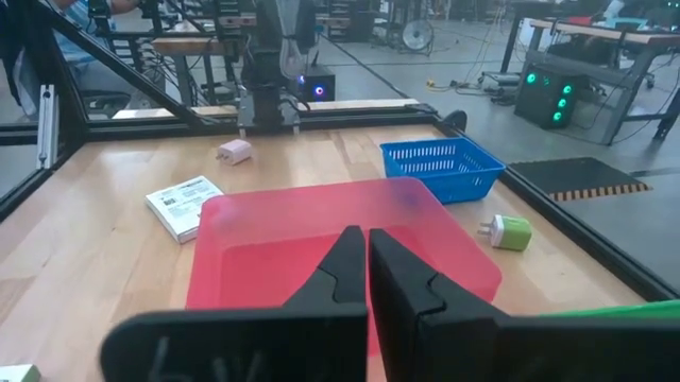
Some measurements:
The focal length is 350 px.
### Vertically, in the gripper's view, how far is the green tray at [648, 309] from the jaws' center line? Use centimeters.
13.7cm down

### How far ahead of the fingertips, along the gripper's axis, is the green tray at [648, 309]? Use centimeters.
13.5cm

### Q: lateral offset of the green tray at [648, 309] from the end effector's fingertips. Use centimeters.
24.4cm right

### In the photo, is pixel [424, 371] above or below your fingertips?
below

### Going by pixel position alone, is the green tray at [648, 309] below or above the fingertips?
below

